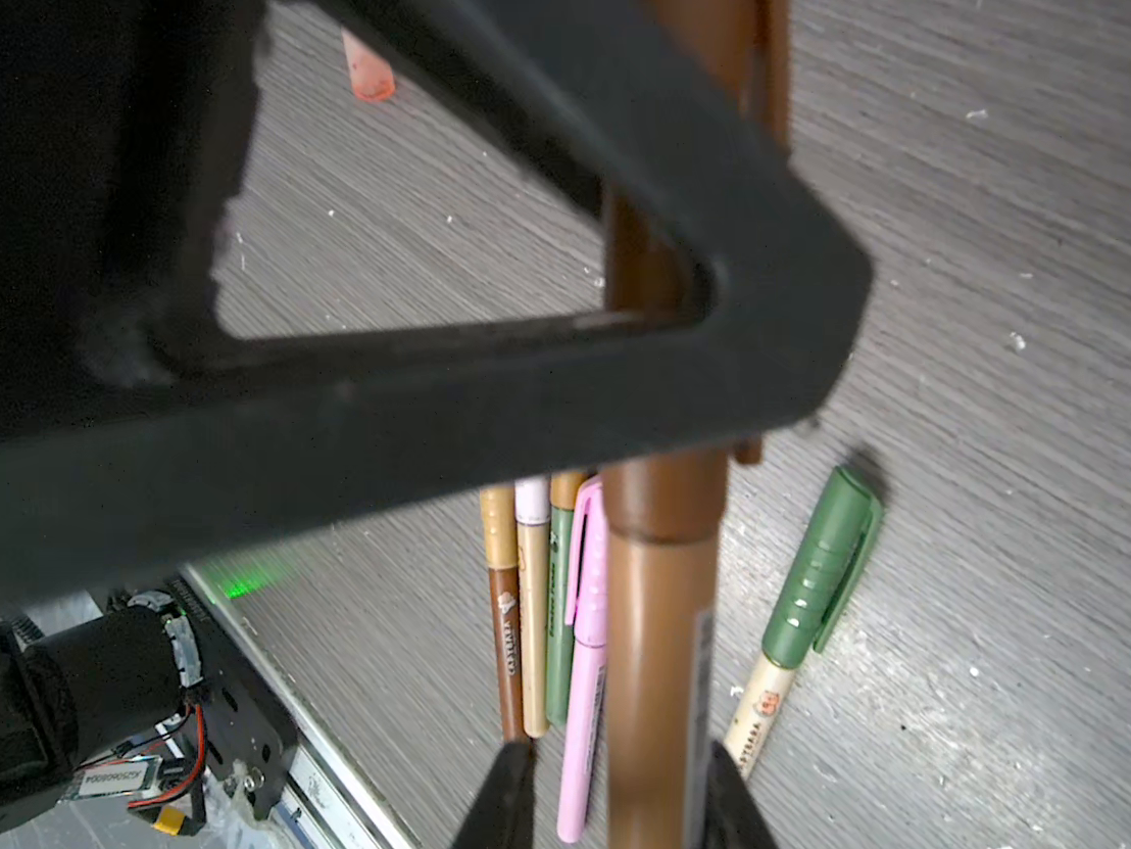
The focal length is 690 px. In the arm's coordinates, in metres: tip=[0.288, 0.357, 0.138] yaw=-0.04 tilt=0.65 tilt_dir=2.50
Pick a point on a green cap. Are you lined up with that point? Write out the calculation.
Green cap: pixel (846, 518)
Going straight down, the gripper lands at: (858, 528)
Gap right in the image ~ 0.000 m
Gap up in the image ~ 0.006 m
Image right, in the arm's axes = (cos(yaw), sin(yaw)) = (cos(-0.04), sin(-0.04)) = (0.999, -0.040)
Image up, in the arm's axes = (-sin(yaw), cos(yaw)) = (0.040, 0.999)
Move = gap right * image right + gap up * image up = 0.000 * (0.999, -0.040) + 0.006 * (0.040, 0.999) = (0.000, 0.006) m
New position = tip + move = (0.288, 0.357) + (0.000, 0.006) = (0.288, 0.363) m
Length of the move = sqrt(0.000**2 + 0.006**2) = 0.006 m
Lined up (within 0.02 m)? 0.006 < 0.02, so yes
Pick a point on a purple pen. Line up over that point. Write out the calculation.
Purple pen: pixel (581, 701)
Going straight down, the gripper lands at: (858, 528)
Gap right in the image ~ -0.091 m
Gap up in the image ~ -0.073 m
Image right, in the arm's axes = (cos(yaw), sin(yaw)) = (cos(-0.04), sin(-0.04)) = (0.999, -0.040)
Image up, in the arm's axes = (-sin(yaw), cos(yaw)) = (0.040, 0.999)
Move = gap right * image right + gap up * image up = -0.091 * (0.999, -0.040) + (-0.073) * (0.040, 0.999) = (-0.094, -0.069) m
New position = tip + move = (0.288, 0.357) + (-0.094, -0.069) = (0.194, 0.288) m
Length of the move = sqrt((-0.094)**2 + (-0.069)**2) = 0.117 m
Lined up to begin with (within 0.02 m)? 0.117 >= 0.02, so no
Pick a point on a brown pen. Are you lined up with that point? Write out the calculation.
Brown pen: pixel (506, 638)
Going straight down, the gripper lands at: (858, 528)
Gap right in the image ~ -0.125 m
Gap up in the image ~ -0.058 m
Image right, in the arm's axes = (cos(yaw), sin(yaw)) = (cos(-0.04), sin(-0.04)) = (0.999, -0.040)
Image up, in the arm's axes = (-sin(yaw), cos(yaw)) = (0.040, 0.999)
Move = gap right * image right + gap up * image up = -0.125 * (0.999, -0.040) + (-0.058) * (0.040, 0.999) = (-0.127, -0.053) m
New position = tip + move = (0.288, 0.357) + (-0.127, -0.053) = (0.161, 0.304) m
Length of the move = sqrt((-0.127)**2 + (-0.053)**2) = 0.138 m
Lined up (within 0.02 m)? 0.138 >= 0.02, so no
